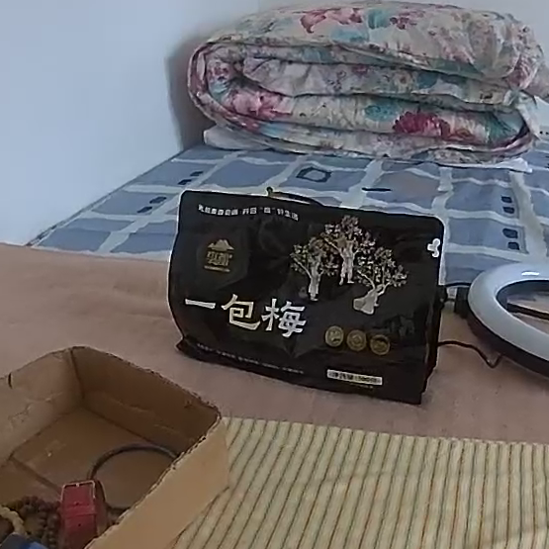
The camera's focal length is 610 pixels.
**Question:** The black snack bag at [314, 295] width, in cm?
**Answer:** roughly 15.1cm

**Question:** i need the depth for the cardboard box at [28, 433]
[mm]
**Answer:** Estimated at 446mm.

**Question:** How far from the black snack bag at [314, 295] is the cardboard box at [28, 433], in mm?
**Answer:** About 259mm, straight-line.

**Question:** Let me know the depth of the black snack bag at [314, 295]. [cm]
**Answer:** About 50.3cm.

